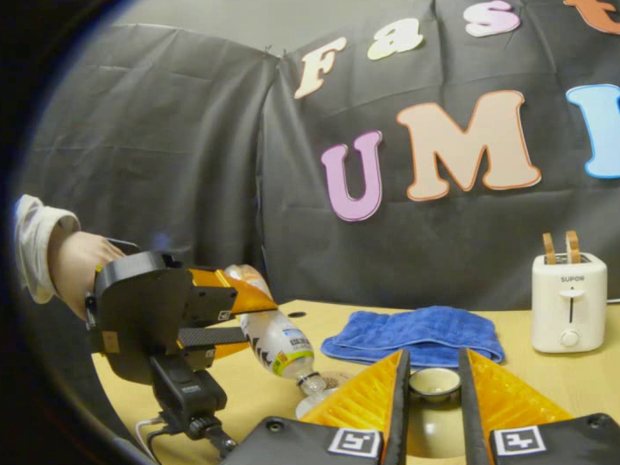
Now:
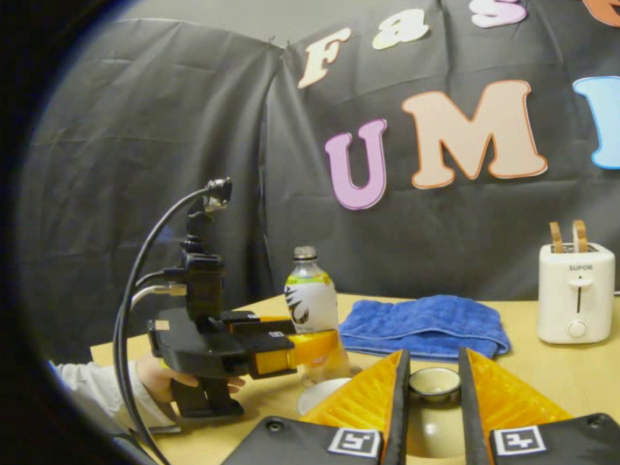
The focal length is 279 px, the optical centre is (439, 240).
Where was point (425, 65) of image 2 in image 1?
[419, 75]
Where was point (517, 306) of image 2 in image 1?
[511, 316]
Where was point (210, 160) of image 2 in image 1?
[208, 171]
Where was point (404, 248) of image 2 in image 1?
[400, 259]
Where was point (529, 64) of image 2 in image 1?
[523, 73]
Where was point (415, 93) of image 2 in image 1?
[410, 104]
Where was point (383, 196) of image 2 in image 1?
[379, 208]
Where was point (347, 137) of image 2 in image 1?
[343, 148]
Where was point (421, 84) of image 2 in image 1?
[416, 95]
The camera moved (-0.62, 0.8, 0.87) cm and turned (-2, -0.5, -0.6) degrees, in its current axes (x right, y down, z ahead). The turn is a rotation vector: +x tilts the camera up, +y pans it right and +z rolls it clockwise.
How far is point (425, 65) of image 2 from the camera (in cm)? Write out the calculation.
Same point in image 1: (419, 75)
Lens distortion: too large to triangulate
Estimated depth ≈ 78.4 cm
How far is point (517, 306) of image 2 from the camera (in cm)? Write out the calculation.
Same point in image 1: (511, 316)
Lens distortion: too large to triangulate
Estimated depth ≈ 64.8 cm
